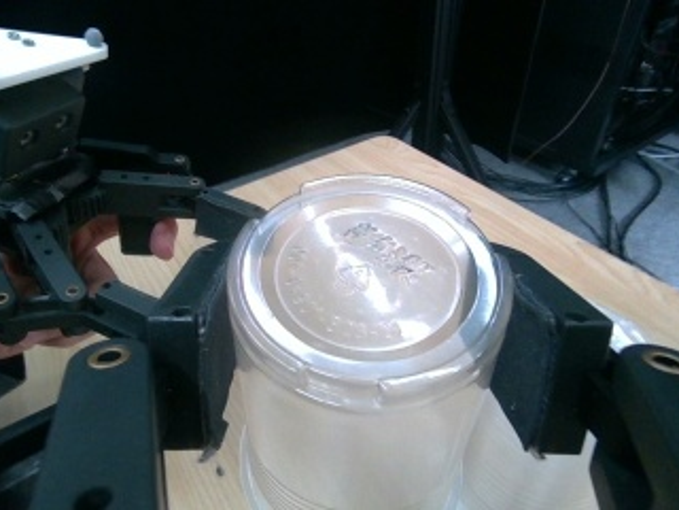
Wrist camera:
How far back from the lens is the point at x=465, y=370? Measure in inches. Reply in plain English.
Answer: The point at x=465, y=370 is at a depth of 3.0 in.
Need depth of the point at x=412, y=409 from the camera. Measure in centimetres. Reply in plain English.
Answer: The point at x=412, y=409 has a depth from the camera of 7.4 cm.
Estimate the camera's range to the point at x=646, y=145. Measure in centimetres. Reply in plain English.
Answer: The point at x=646, y=145 sits 165.8 cm from the camera.
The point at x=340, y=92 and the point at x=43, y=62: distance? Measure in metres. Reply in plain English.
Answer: Going straight from the point at x=340, y=92 to the point at x=43, y=62 covers 1.299 m.
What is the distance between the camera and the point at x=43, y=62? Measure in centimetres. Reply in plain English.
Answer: In camera coordinates, the point at x=43, y=62 has a depth of 17.5 cm.
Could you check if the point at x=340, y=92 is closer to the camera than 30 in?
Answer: No
